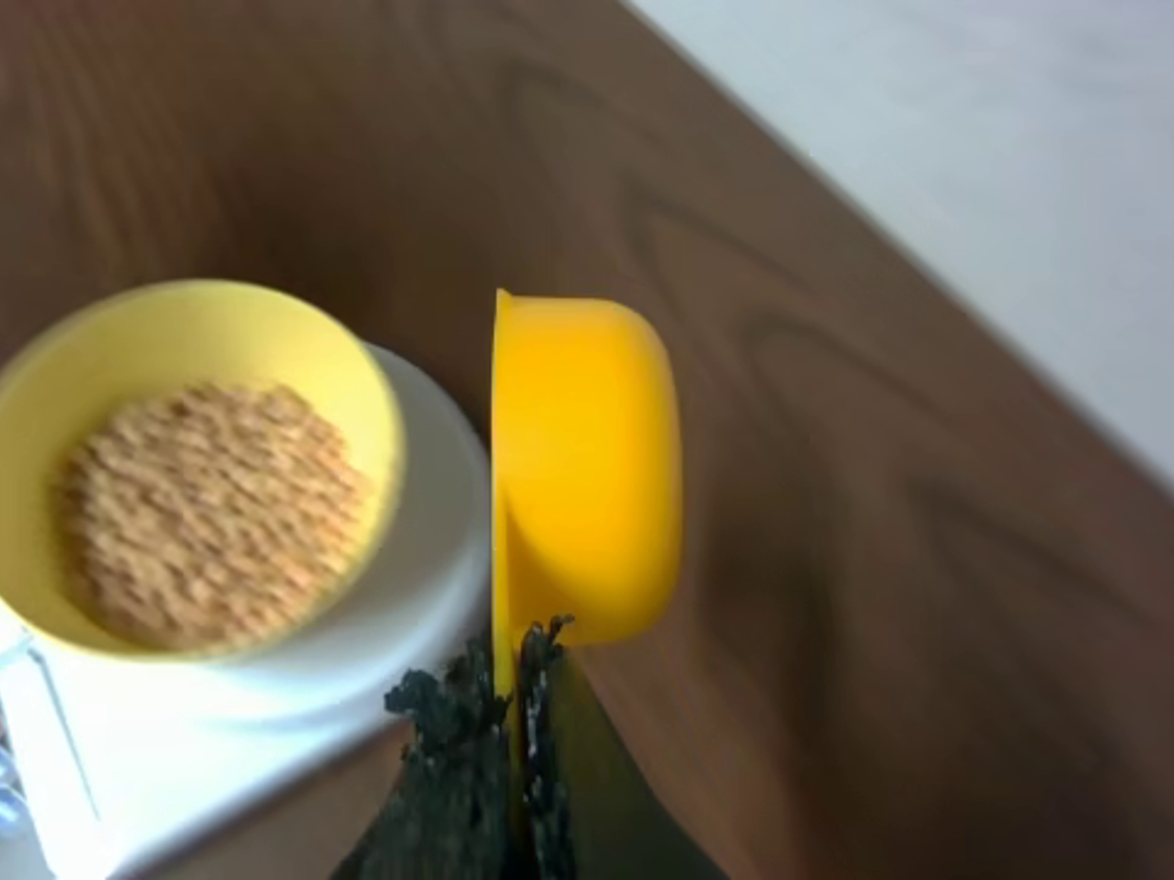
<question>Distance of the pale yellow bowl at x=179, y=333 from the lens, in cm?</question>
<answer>25.9 cm</answer>
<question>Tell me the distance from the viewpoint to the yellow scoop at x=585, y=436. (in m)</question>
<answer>0.115 m</answer>
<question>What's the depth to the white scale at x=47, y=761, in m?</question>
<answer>0.237 m</answer>
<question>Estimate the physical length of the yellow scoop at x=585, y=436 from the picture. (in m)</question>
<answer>0.054 m</answer>
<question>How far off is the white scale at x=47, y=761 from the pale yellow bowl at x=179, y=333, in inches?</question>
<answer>5.4 in</answer>
